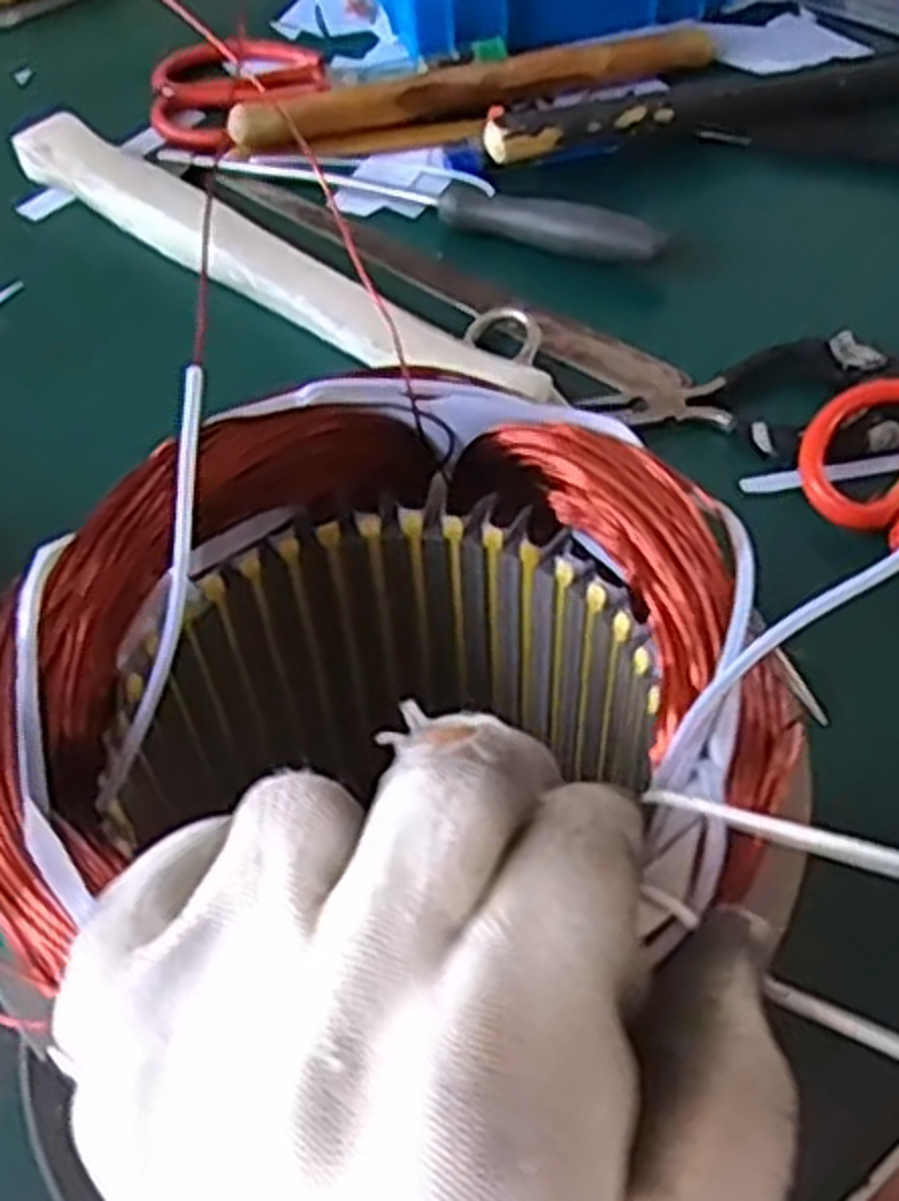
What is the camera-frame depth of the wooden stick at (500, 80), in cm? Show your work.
Edges: (228, 135), (714, 52)
Actual span across the view ≈ 24.5 cm
Span in pixels = √((714 - 228)² + (135 - 52)²) = 493 px
Focal length ≈ 1210 px
Distance from the camera = focal length · actual span / span in pixels = 1210 · 24.5 / 493 = 60.1 cm
